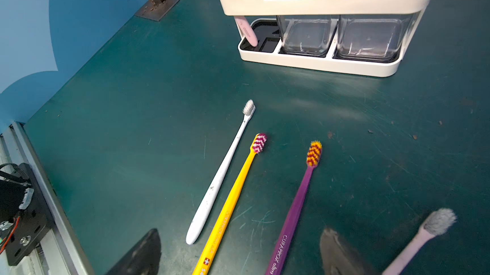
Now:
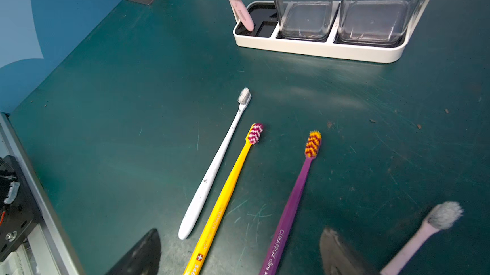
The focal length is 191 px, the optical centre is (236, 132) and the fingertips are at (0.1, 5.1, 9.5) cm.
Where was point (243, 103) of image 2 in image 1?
[247, 115]
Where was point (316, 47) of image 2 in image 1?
[317, 62]
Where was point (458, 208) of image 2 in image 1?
[452, 215]
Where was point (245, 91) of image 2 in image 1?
[249, 103]
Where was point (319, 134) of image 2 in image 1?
[320, 144]
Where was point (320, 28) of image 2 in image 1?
[320, 44]
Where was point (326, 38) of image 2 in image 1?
[326, 53]
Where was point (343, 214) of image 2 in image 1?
[343, 220]
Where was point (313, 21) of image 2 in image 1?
[313, 38]
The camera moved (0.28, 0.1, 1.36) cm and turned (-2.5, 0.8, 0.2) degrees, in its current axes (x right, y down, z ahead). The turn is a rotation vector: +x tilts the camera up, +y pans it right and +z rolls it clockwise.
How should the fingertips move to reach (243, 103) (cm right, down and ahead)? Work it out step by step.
Same point in image 1: (247, 115)
Lens distortion: small
With the camera's turn undone = (247, 115) rotated by (2.5, -0.8, -0.2) degrees = (244, 107)
Shift in y = 107 − 103 = 4 px, too small to triangulate
Estimated depth ≈ 25.7 cm
Right of the camera ≈ 0.9 cm
Down from the camera ≈ -3.6 cm
Offset = (right, down, depth) − fingertips = (0.9, -3.6, 25.7) − (0.1, 5.1, 9.5) = (0.8, -8.7, 16.2) cm
Between the fingers? no
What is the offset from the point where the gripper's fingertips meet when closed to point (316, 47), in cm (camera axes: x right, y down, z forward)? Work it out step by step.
Same point in image 1: (317, 62)
Lens distortion: small
With the camera's turn undone = (317, 62) rotated by (2.5, -0.8, -0.2) degrees = (315, 53)
Shift in y = 53 − 47 = 6 px, too small to triangulate
Estimated depth ≈ 25.5 cm
Right of the camera ≈ 10.7 cm
Down from the camera ≈ -10.6 cm
Offset = (right, down, depth) − fingertips = (10.7, -10.6, 25.5) − (0.1, 5.1, 9.5) = (10.6, -15.7, 16.0) cm
Between the fingers? no
